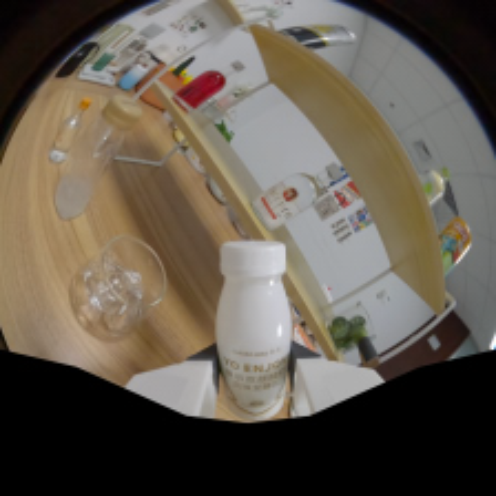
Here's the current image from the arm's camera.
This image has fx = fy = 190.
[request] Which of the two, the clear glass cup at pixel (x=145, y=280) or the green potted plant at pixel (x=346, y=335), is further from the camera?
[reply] The green potted plant is further.
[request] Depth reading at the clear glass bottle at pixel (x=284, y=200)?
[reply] Around 17.6 cm.
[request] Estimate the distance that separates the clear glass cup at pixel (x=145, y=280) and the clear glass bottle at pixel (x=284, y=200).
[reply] I get 15.5 cm.
